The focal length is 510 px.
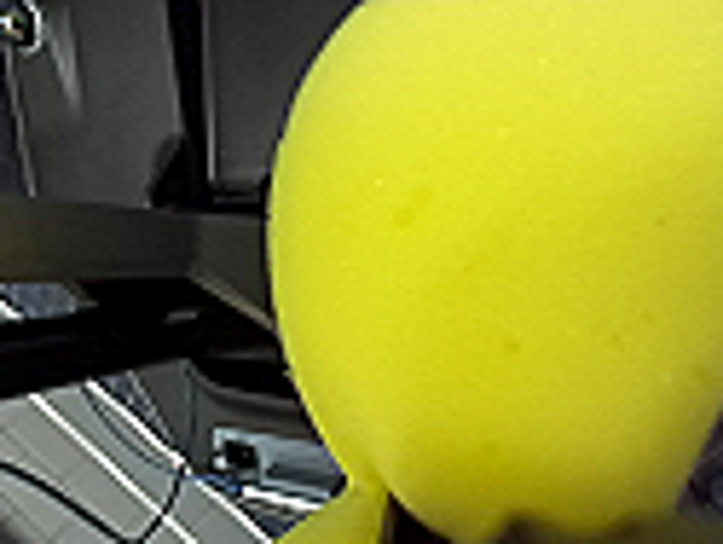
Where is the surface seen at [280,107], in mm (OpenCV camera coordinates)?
(-68, -139, 428)

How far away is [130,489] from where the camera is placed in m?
1.07

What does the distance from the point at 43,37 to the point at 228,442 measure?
16.89 inches

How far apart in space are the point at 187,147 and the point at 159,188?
0.05 meters

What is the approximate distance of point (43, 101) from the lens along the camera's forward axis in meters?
0.50

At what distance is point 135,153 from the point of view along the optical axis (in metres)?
0.47

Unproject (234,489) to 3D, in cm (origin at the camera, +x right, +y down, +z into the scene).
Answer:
(-11.9, 20.3, 47.0)

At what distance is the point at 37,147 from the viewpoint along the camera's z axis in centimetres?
52.4

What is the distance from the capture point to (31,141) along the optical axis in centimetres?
52.5

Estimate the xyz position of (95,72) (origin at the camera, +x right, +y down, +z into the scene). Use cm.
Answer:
(-24.5, -18.4, 46.6)

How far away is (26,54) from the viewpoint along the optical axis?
19.55 inches

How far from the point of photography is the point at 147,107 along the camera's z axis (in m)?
0.45

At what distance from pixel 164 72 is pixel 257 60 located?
81mm

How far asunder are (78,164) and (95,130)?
0.150 ft

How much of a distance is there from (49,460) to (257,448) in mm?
828

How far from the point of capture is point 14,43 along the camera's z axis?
48.1 centimetres

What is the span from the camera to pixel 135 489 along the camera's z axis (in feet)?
3.52

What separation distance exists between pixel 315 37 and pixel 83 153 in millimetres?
265
